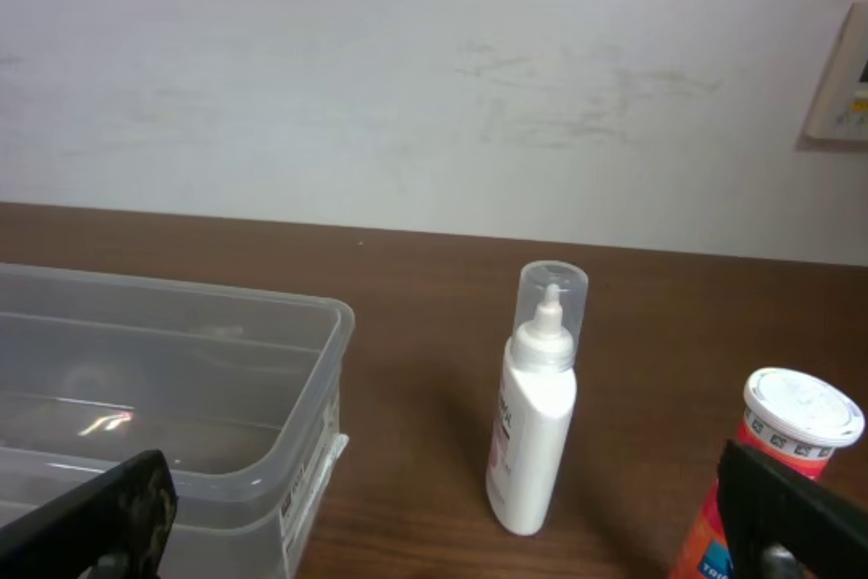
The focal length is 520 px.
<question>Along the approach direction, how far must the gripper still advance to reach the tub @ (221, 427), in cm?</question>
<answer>Around 19.6 centimeters.</answer>
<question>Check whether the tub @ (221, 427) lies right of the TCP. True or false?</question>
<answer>False.</answer>
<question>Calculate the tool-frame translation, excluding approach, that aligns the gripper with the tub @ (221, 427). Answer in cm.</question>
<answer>13.3 centimeters to the left; 15.0 centimeters down.</answer>
